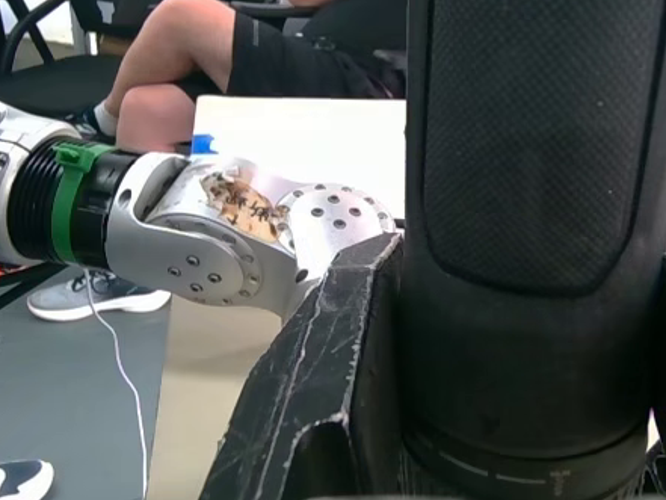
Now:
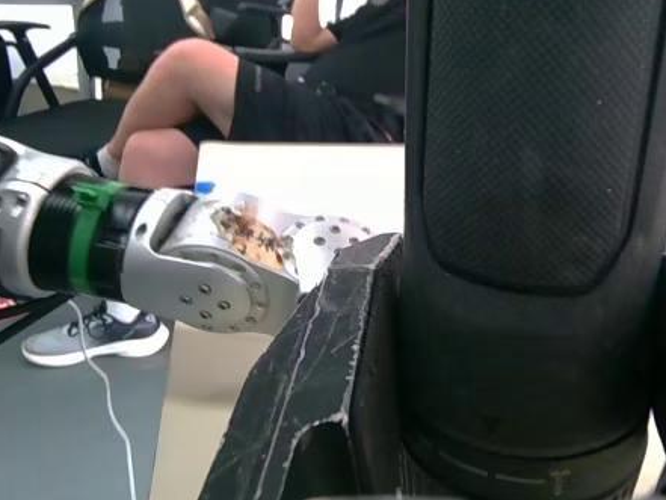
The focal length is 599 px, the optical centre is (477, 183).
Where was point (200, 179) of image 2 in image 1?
[197, 133]
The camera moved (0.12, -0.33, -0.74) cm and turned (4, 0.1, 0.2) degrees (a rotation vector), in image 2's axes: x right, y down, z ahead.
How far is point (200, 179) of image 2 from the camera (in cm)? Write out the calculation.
Same point in image 1: (197, 133)
Lens distortion: small
Without the rotation = (197, 133) rotated by (-4, -0.1, -0.2) degrees = (197, 176)
Shift in x = 197 - 200 = -3 px, too small to triangulate
Estimated depth ≈ 53.3 cm
